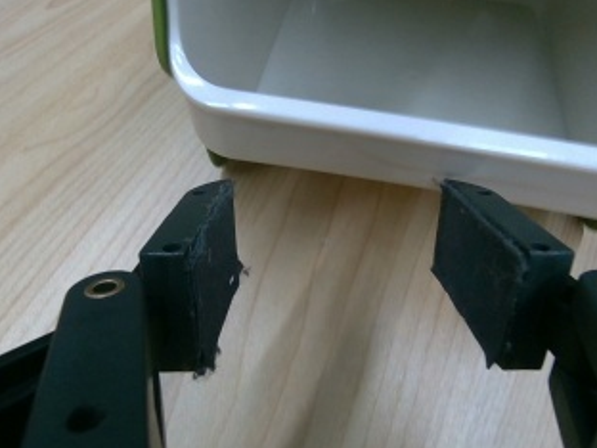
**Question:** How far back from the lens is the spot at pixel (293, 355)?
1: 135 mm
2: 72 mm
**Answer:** 1

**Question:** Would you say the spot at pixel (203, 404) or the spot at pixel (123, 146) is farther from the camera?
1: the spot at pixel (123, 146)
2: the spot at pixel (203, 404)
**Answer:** 1

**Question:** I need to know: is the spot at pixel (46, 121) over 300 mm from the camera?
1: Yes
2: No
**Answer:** 2

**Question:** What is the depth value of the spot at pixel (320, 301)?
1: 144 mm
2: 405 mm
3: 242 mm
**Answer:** 1

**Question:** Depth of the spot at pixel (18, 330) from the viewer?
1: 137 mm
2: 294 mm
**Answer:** 1

